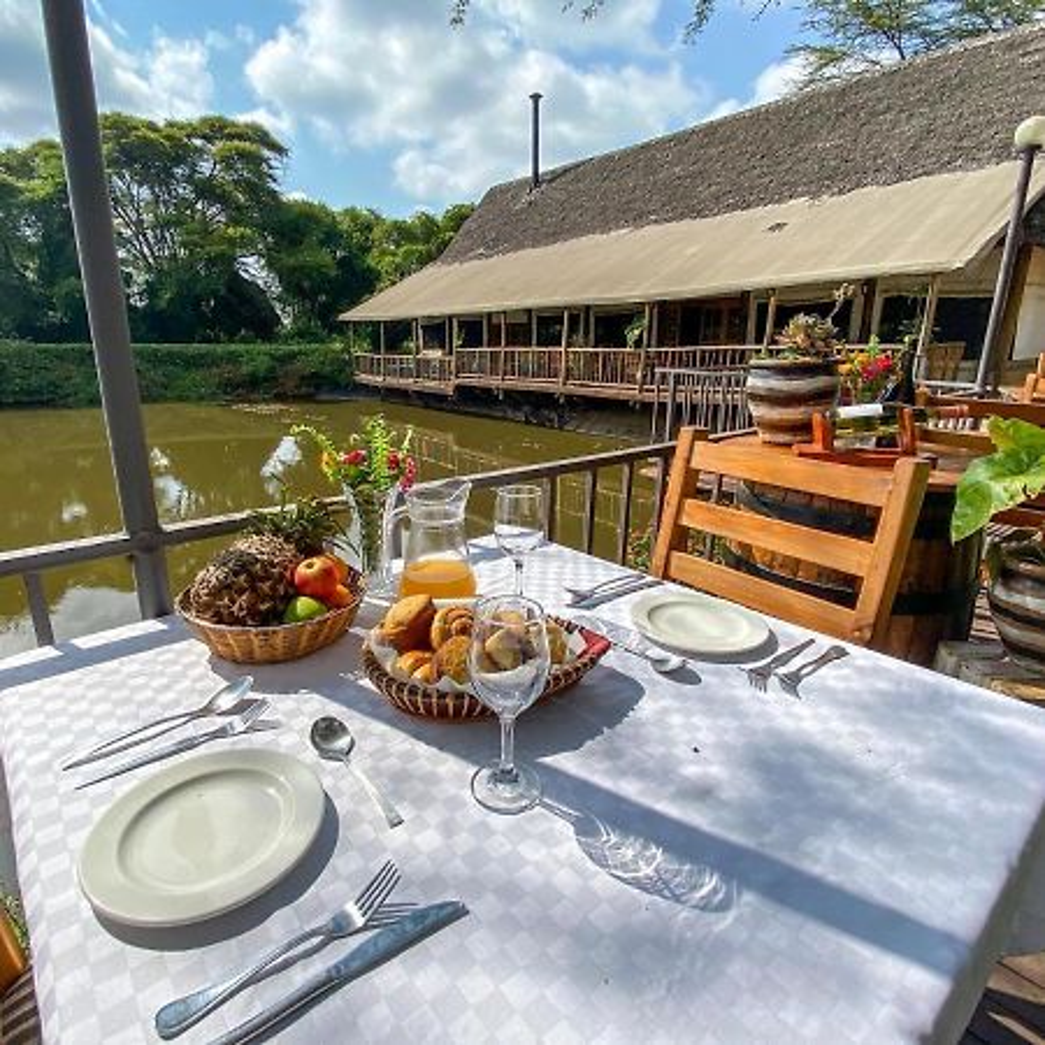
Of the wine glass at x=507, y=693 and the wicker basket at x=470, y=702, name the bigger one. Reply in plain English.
Going with the wicker basket.
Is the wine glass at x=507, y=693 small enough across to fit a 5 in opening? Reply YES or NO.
YES
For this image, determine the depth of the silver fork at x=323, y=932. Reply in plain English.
Depth: 23.9 in.
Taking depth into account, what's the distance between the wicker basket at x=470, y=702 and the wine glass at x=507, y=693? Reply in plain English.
Just about 5.0 in.
